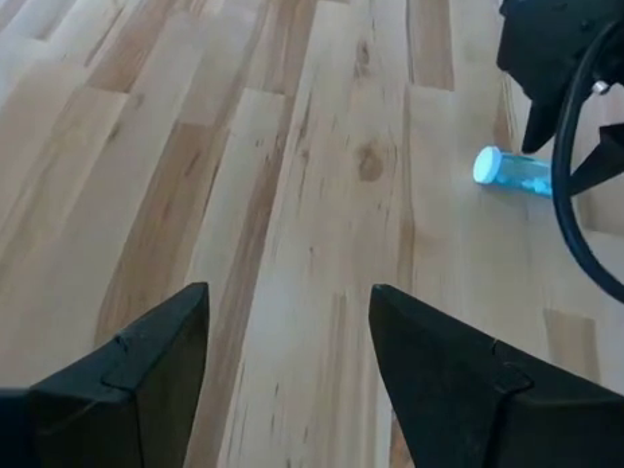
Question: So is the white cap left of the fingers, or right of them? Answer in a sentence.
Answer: Compared with the jaws, the white cap is off to the right.

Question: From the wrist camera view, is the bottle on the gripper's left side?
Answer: No.

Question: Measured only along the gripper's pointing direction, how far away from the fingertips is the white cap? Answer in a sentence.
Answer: Ignoring sideways offset, the white cap is ahead of the fingertips along the tool axis by 0.210 meters.

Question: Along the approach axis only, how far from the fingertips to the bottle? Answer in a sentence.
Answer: Along the gripper's pointing direction, the bottle lies ahead of the fingertips by 0.207 meters.

